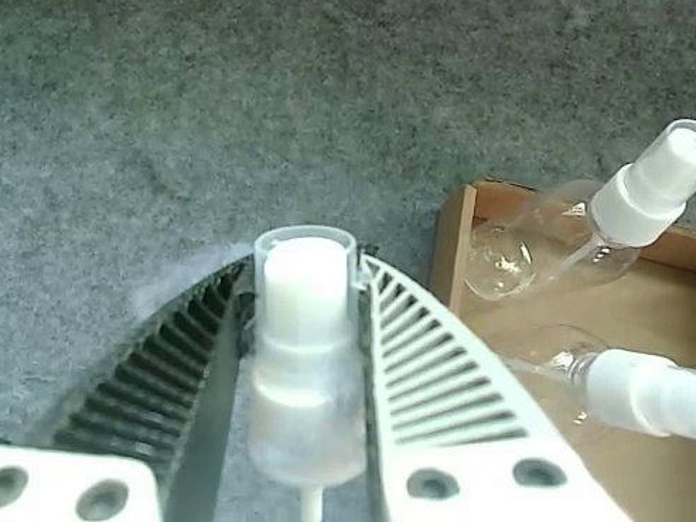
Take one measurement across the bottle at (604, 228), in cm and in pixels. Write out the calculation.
True size ~ 3.6 cm
Endpoints: (578, 180), (626, 268)
Size in pixels = sqrt((626 - 578)**2 + (268 - 180)**2) = 100 px
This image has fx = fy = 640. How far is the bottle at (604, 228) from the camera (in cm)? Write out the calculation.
Distance from the camera = focal length * true size / size in pixels = 640 * 3.6 / 100 = 23.0 cm
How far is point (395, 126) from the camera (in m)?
0.328
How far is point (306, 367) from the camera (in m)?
0.120
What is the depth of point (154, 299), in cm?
29.0
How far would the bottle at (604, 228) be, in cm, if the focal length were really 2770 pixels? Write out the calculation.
Distance from the camera = focal length * true size / size in pixels = 2770 * 3.6 / 100 = 99.7 cm
